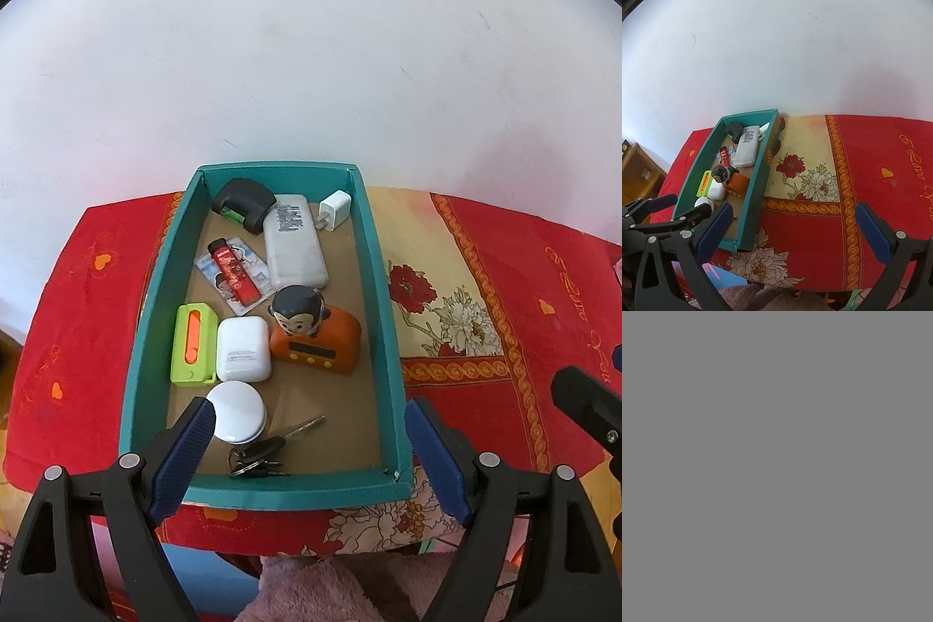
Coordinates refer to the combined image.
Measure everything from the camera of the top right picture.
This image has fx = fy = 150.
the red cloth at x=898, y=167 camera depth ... 226 mm
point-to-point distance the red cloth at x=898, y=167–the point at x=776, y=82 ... 341 mm
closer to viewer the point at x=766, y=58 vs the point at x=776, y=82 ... the point at x=766, y=58
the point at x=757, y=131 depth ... 381 mm
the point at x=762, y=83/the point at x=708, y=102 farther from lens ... the point at x=708, y=102
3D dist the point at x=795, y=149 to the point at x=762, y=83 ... 190 mm
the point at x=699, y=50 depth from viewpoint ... 275 mm
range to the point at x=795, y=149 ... 329 mm
